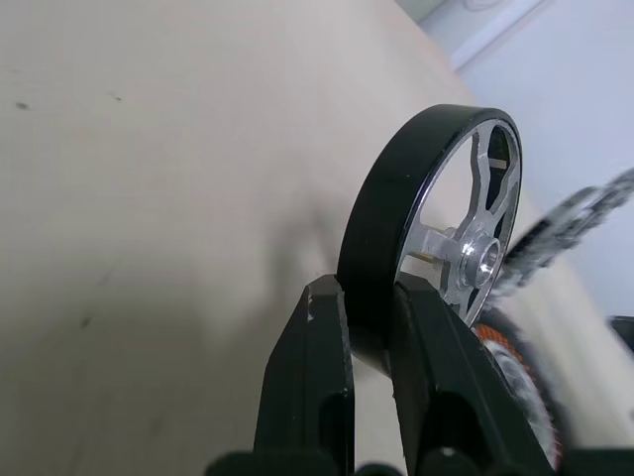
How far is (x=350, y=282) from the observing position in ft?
0.30

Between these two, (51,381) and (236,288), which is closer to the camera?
(51,381)

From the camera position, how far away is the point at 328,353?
0.220ft

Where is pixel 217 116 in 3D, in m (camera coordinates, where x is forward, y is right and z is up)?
(0.152, -0.040, 0.048)

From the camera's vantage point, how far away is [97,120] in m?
0.11

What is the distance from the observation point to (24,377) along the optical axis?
3.02 inches

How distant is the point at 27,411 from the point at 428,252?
0.327 ft

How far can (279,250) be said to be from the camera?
0.473ft

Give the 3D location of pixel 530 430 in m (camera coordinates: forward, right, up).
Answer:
(0.058, 0.032, -0.029)

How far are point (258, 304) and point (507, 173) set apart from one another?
0.315 feet

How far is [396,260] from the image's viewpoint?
0.09m

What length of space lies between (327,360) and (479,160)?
0.09m

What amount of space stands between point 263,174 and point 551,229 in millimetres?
110

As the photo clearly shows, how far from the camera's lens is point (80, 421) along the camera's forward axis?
0.262 feet

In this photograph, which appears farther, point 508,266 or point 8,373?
point 508,266

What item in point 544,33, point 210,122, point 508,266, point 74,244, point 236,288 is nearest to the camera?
point 74,244

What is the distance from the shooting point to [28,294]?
0.08m

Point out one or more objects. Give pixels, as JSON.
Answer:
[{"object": "spoked rotor", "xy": [437, 219]}, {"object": "motor housing", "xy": [520, 383]}]
